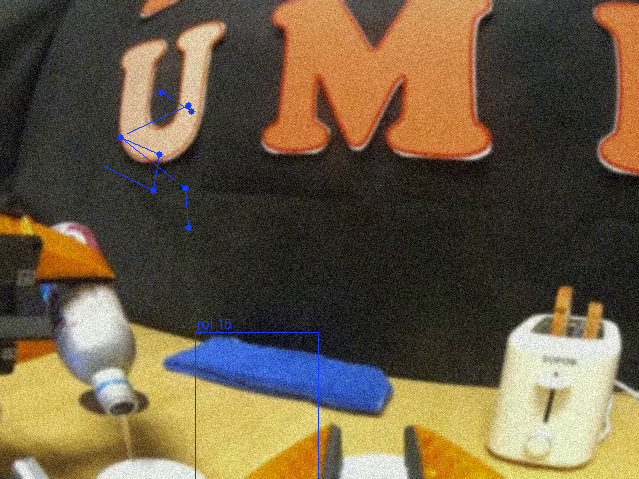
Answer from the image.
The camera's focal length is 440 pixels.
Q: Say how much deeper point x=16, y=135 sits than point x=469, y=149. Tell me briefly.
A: by 38.1 centimeters
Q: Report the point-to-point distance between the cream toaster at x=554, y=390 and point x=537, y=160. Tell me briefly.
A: Around 34.1 centimeters, point to point.
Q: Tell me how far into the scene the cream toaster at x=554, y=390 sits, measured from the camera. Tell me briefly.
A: Somewhere near 33.2 centimeters.
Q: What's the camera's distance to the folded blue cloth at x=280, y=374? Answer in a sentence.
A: That's 61.1 centimeters.
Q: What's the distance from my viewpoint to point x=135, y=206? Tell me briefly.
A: 81.7 centimeters.
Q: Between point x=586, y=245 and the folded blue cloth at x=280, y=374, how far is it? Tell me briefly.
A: About 49.0 centimeters apart.
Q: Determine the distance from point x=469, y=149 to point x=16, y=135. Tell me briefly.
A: Straight line: 113.3 centimeters.
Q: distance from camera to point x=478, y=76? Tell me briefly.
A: 52.1 centimeters.
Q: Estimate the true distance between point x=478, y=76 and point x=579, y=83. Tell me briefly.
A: About 14.5 centimeters apart.
